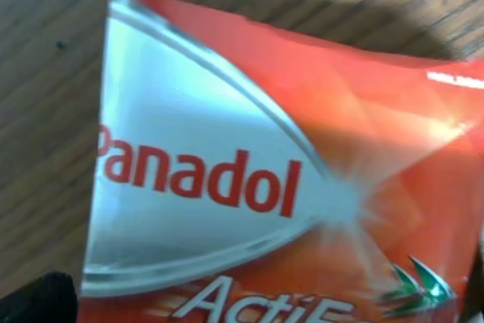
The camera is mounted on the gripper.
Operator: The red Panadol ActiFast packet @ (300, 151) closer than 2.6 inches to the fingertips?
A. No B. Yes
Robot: B.
